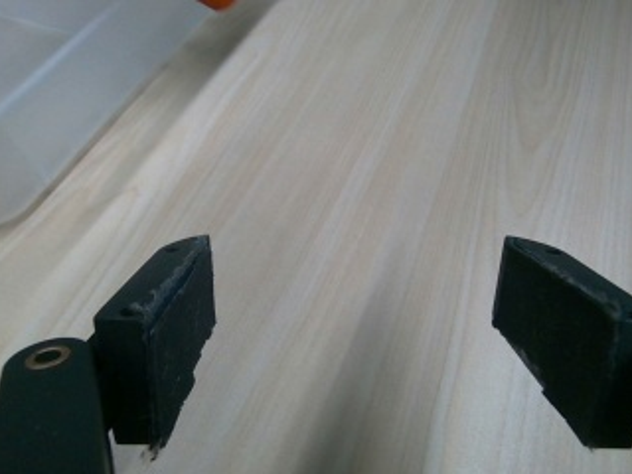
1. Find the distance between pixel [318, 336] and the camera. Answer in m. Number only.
0.162
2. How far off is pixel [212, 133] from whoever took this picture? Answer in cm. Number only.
21.9
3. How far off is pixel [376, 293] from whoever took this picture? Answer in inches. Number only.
6.8
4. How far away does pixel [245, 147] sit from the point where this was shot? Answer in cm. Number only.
21.4
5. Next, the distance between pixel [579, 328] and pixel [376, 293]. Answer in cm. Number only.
10.1
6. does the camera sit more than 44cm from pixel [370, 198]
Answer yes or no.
no
